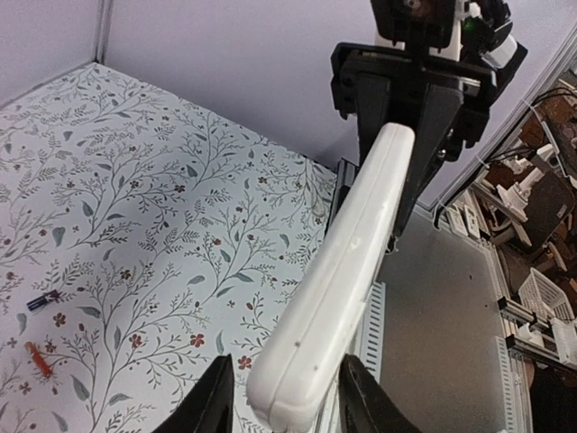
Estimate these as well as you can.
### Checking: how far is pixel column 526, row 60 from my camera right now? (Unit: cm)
46.7 centimeters

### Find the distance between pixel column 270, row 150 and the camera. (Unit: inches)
25.9 inches

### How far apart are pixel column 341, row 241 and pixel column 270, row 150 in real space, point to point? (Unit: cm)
59.4 centimeters

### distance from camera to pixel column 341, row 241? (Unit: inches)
3.3 inches

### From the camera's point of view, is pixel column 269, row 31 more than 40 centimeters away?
Yes

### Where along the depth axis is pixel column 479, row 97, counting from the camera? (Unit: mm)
148 millimeters

